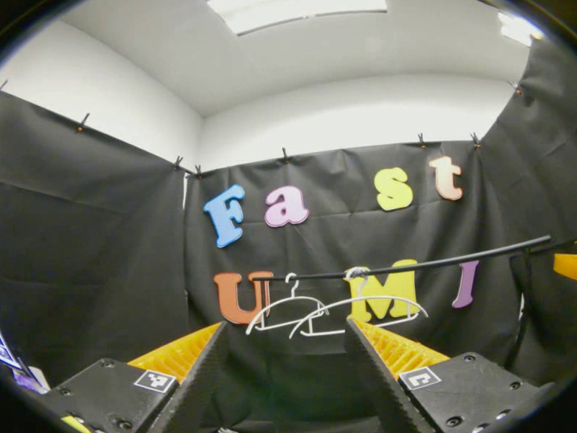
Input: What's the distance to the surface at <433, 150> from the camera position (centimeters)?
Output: 108.2 cm
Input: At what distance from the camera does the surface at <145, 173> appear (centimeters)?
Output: 100.3 cm
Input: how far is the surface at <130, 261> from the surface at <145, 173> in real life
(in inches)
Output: 20.3 in
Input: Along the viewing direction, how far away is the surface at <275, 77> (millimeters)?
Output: 2086 mm
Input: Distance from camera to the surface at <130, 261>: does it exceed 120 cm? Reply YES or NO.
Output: NO
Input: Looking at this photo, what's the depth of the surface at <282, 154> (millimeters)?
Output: 1319 mm
